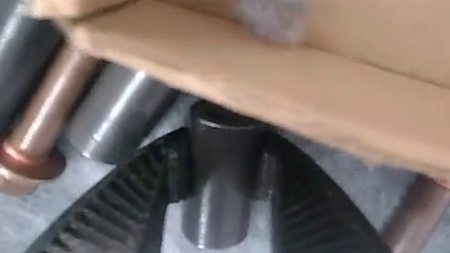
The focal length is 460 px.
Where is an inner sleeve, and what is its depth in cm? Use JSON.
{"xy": [120, 113], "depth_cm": 11.6}
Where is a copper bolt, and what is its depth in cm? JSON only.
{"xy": [35, 127], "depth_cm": 12.1}
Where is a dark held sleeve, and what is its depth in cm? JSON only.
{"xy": [211, 206], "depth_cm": 11.6}
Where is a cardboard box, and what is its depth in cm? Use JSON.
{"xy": [312, 83], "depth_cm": 9.0}
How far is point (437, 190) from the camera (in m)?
0.12
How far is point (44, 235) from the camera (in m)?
0.09
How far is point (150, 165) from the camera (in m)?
0.11
